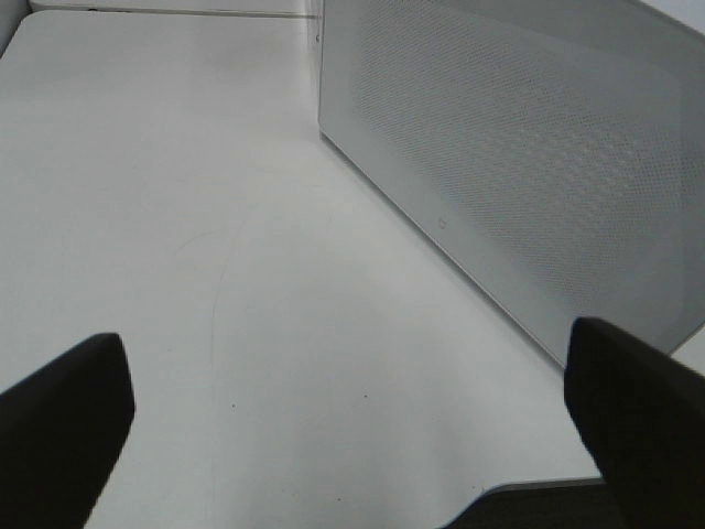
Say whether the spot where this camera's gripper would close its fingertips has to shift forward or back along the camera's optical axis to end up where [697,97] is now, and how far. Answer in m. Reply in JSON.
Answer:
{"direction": "forward", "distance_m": 0.120}

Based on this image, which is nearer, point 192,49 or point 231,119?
point 231,119

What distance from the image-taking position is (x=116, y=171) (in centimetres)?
49.6

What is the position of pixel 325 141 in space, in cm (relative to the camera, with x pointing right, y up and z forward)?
(-2.5, 9.9, 54.5)

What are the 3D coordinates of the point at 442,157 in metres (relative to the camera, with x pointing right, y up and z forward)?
(0.068, 0.062, 0.401)

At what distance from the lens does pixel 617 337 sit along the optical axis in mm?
107

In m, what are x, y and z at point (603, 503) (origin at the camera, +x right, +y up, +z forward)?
(0.159, -0.165, 0.344)

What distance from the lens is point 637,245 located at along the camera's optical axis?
11.70 inches

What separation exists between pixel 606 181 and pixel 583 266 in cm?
6.1

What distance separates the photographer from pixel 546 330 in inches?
15.50

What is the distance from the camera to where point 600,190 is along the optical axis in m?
0.302

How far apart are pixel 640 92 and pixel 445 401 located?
0.227 meters

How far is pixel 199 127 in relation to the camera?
54.5cm

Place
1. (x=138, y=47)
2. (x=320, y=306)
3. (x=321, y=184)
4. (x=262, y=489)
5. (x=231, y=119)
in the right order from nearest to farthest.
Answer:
1. (x=262, y=489)
2. (x=320, y=306)
3. (x=321, y=184)
4. (x=231, y=119)
5. (x=138, y=47)

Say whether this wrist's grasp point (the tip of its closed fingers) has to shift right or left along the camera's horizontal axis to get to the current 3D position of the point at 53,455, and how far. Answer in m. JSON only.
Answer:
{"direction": "left", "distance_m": 0.050}

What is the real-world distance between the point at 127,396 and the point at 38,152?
18.36 inches

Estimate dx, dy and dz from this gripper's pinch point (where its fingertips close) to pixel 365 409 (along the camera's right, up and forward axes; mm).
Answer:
(10, -82, 247)

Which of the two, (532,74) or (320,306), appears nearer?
(532,74)

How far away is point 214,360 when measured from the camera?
0.382m

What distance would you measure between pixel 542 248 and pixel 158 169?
343 mm

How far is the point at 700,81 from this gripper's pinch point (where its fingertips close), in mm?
216

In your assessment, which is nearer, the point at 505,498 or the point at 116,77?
the point at 505,498

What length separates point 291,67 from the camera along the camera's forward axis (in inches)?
24.56

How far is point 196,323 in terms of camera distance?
1.313 ft

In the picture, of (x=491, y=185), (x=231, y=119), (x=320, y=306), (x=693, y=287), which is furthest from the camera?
(x=231, y=119)

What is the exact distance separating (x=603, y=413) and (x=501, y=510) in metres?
0.265

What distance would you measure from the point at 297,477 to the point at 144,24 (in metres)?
0.561
